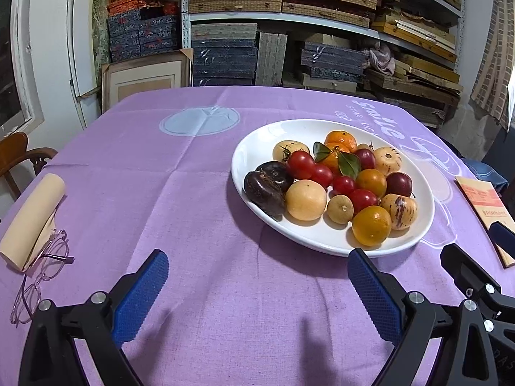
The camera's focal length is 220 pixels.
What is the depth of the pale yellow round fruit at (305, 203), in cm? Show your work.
True span ≈ 4.1 cm
Opposite edges: (304, 222), (307, 179)
Apparent span = √((307 − 304)² + (222 − 179)²) = 43 px
Distance = focal length × true span / apparent span = 220 × 4.1 / 43 = 21.0 cm
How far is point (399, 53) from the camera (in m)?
1.128
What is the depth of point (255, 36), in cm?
110.6
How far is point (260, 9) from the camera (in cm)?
95.5
